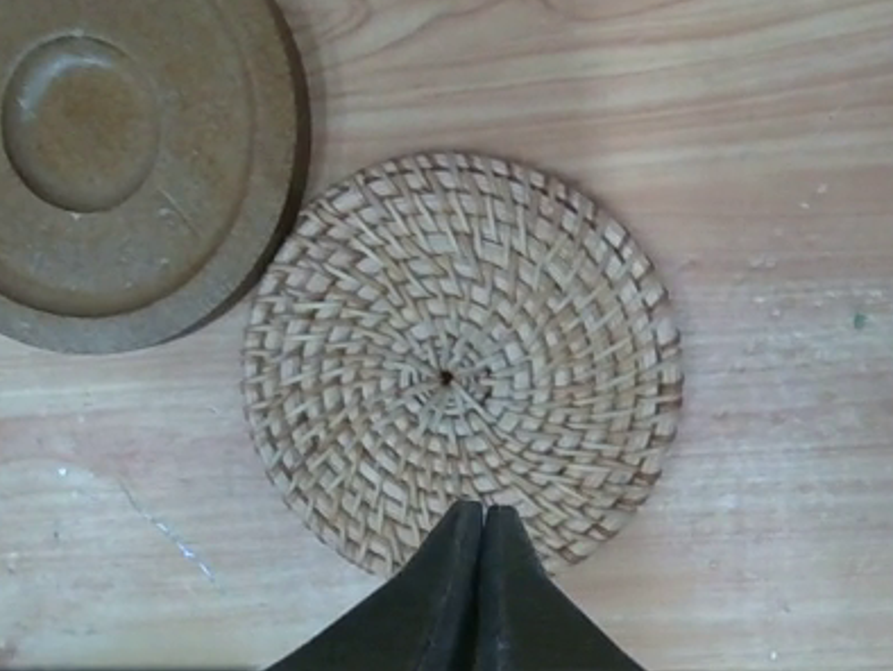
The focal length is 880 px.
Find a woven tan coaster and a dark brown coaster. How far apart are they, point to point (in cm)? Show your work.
Woven tan coaster: at (465, 338), depth ≈ 21.4 cm
Dark brown coaster: at (82, 94), depth ≈ 20.9 cm
Offset in the image plane ≈ 10.9 cm
Depth offset = 21.4 - 20.9 = 0.5 cm
Distance = √(offset in the image plane² + depth offset²) = √(10.9² + 0.5²) = 10.9 cm
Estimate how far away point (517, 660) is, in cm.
8.2
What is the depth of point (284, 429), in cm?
22.3
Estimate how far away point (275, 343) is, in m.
0.220
